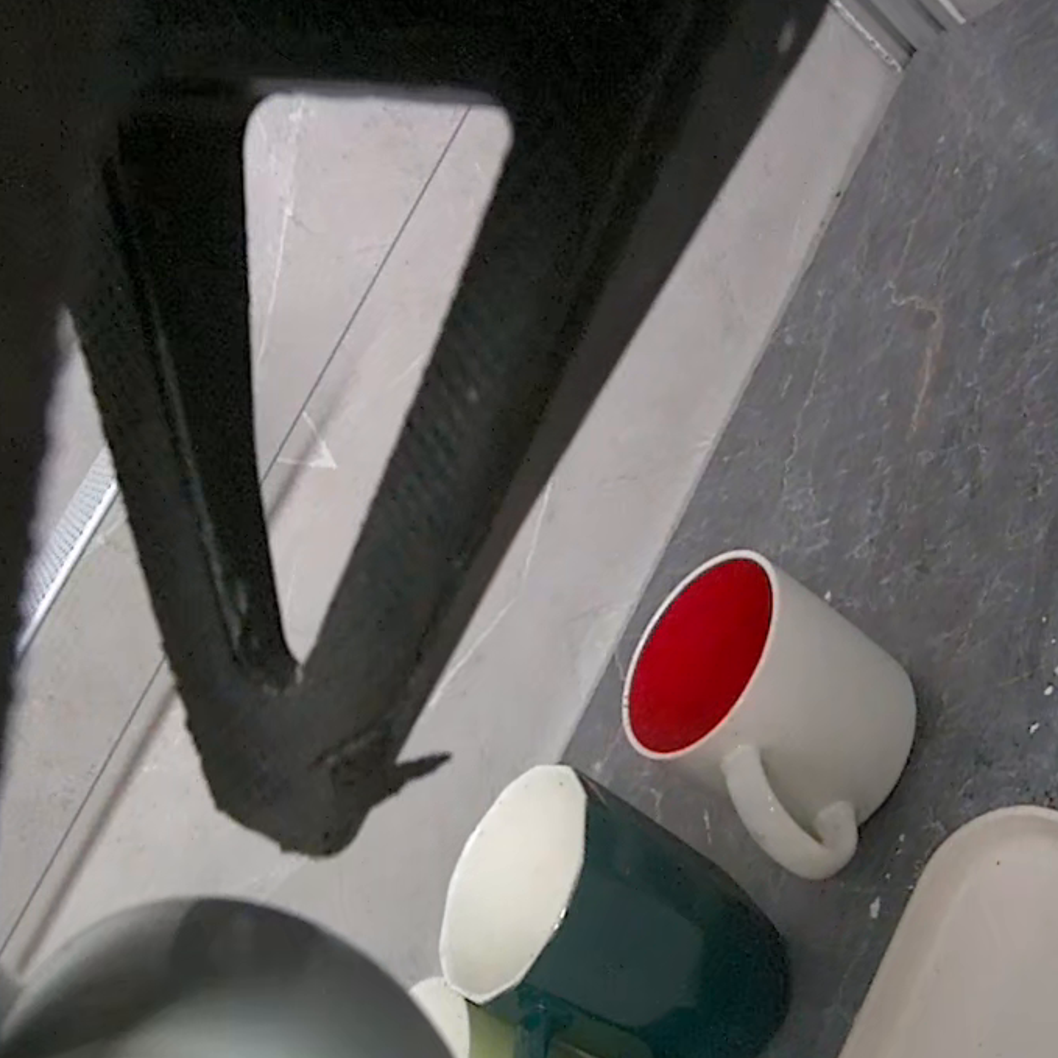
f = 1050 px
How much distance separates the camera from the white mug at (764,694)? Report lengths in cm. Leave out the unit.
36.8
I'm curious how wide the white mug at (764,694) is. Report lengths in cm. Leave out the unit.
7.5
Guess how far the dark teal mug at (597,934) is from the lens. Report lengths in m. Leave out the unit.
0.342
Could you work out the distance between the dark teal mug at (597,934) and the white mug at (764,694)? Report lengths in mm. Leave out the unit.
97
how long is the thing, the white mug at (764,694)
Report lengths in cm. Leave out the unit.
11.1
